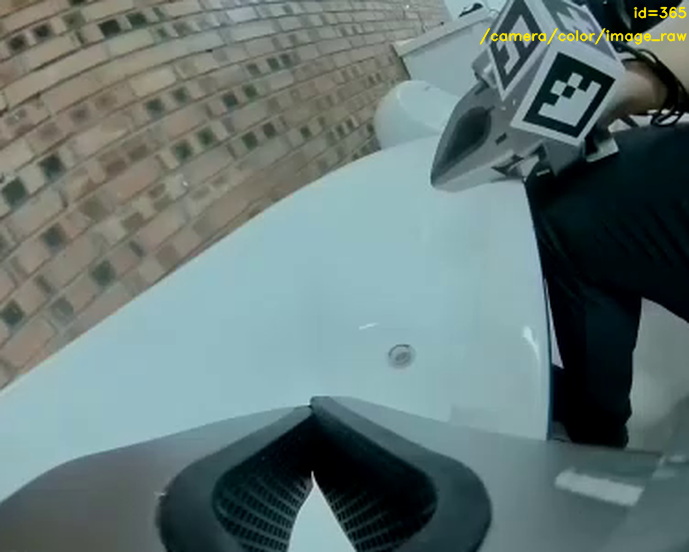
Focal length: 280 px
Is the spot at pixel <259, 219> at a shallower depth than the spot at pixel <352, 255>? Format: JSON {"answer": true}
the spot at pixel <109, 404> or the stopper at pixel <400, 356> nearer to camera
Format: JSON {"answer": "spot at pixel <109, 404>"}
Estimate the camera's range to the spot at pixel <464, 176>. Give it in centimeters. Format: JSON {"answer_cm": 24.7}
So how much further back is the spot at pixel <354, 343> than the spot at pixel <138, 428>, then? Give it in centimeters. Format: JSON {"answer_cm": 30.6}
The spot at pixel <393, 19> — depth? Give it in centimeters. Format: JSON {"answer_cm": 120.2}
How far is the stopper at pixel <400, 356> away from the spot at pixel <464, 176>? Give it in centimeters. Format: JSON {"answer_cm": 50.1}
